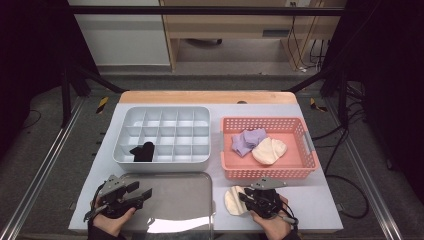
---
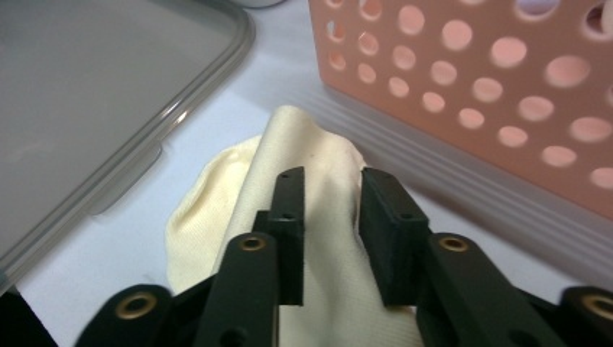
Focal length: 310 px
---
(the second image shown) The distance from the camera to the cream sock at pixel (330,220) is 10.0 centimeters.
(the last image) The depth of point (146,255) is 12.9 centimeters.
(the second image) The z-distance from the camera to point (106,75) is 18.3 centimeters.
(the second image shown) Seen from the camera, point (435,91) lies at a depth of 11.6 centimeters.
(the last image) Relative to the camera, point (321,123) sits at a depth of 15.2 centimeters.
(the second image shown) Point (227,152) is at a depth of 13.0 centimeters.
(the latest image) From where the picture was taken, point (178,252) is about 10.7 centimeters away.
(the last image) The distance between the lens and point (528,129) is 10.4 centimeters.
